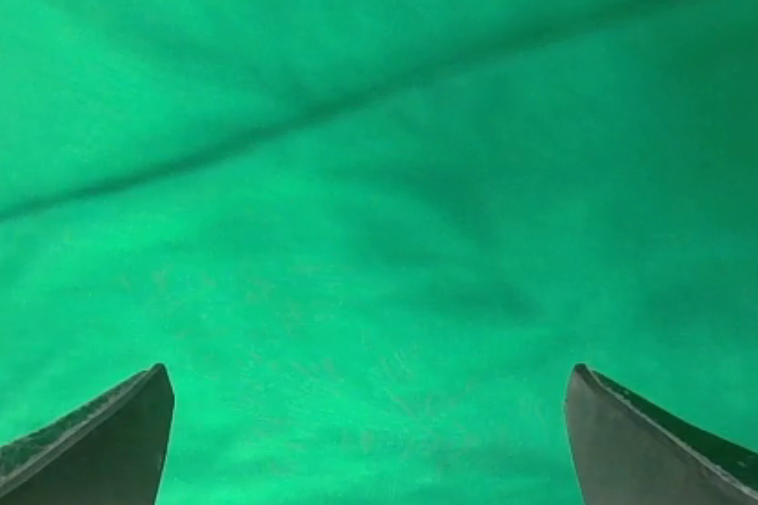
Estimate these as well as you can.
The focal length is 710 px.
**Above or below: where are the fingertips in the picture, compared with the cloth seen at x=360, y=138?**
The fingertips appear below the cloth seen at x=360, y=138 in the picture.

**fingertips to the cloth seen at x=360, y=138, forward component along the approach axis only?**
It's 0.060m.

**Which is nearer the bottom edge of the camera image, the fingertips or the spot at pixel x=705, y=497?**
The spot at pixel x=705, y=497 is nearer the bottom of the camera image than the fingertips.

